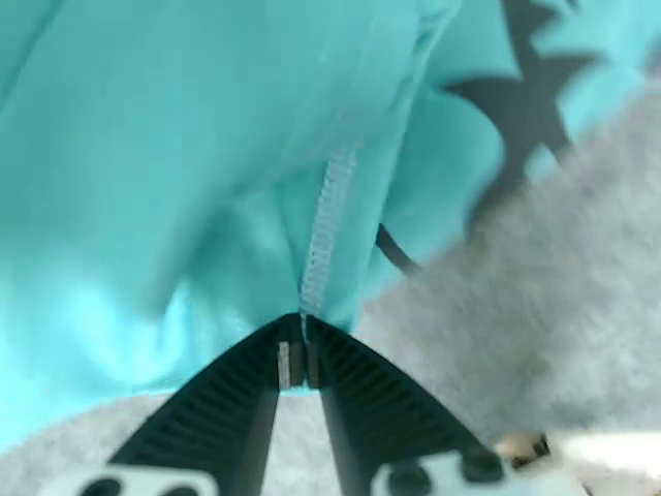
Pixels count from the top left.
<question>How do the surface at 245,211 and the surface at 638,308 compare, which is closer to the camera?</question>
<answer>the surface at 245,211</answer>
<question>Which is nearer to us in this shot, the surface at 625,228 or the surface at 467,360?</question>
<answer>the surface at 625,228</answer>
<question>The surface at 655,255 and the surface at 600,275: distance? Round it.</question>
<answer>about 2 centimeters</answer>
